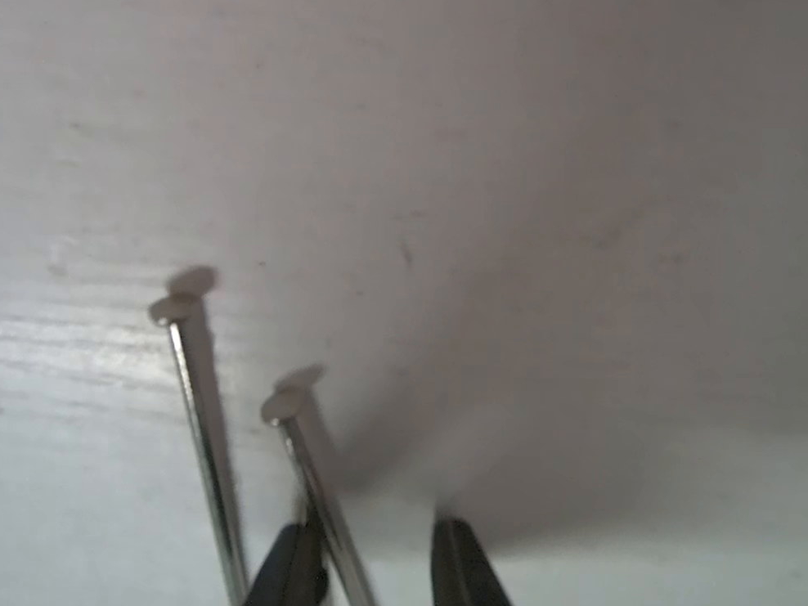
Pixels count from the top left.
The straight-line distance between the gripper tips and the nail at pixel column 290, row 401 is thirty millimetres.
